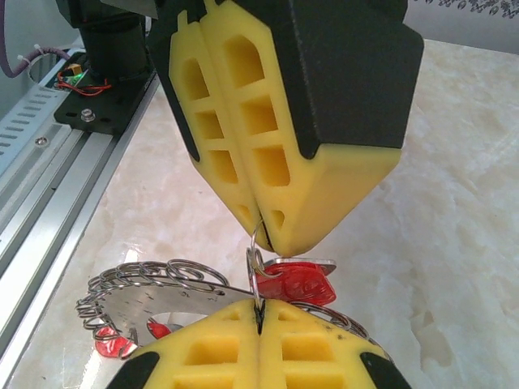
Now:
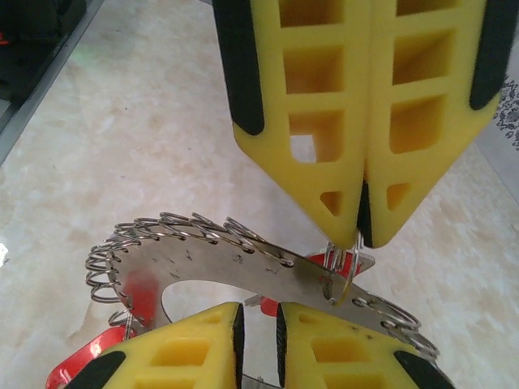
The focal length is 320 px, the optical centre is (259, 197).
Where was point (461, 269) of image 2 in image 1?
out of view
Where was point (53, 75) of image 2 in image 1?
[144, 107]
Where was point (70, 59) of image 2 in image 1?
[157, 92]
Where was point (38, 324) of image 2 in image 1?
hidden
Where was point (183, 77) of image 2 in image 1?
hidden
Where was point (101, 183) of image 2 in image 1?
[182, 200]
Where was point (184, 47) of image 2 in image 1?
hidden
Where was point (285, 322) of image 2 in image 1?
on the gripper
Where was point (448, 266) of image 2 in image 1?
out of view
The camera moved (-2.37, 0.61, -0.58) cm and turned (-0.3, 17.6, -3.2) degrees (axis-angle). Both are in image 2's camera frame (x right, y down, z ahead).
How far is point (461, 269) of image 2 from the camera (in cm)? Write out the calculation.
Same point in image 1: out of view, so can't triangulate
Depth ≈ 37.8 cm
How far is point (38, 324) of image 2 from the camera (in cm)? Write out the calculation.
Same point in image 1: hidden, so can't triangulate
Depth ≈ 18.5 cm
